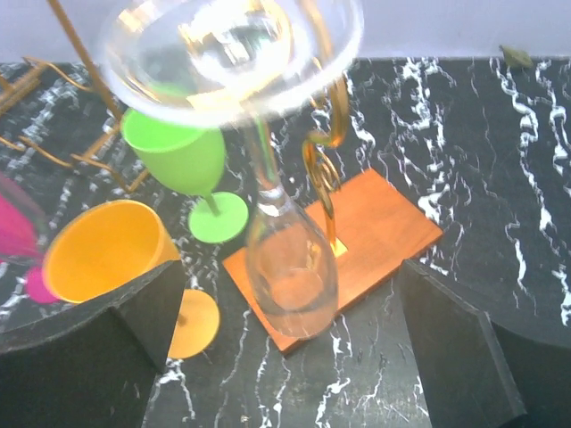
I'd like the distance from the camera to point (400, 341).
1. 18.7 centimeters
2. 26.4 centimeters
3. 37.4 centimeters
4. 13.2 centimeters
3.
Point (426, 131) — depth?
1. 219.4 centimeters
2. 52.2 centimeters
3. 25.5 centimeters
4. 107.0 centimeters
2.
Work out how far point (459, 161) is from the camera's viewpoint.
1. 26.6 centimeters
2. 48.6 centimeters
2.
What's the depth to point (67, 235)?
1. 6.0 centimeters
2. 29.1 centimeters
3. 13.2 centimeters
2.
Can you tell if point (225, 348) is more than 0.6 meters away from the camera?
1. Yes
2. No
2.
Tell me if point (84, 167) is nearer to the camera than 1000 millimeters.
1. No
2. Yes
2.
